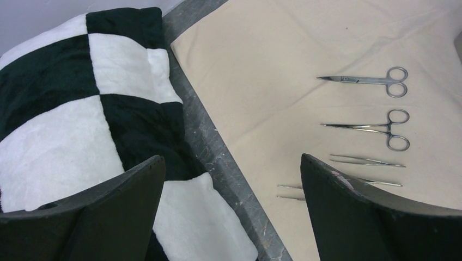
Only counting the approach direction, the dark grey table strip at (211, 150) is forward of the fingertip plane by 7 inches.
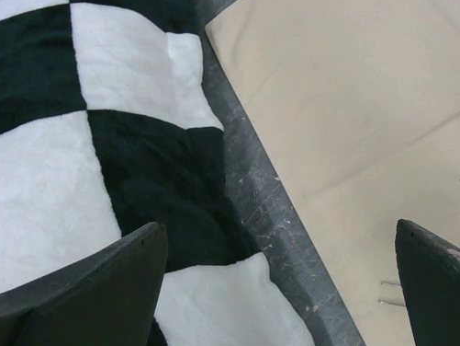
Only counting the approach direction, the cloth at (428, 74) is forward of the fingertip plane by 11 inches.
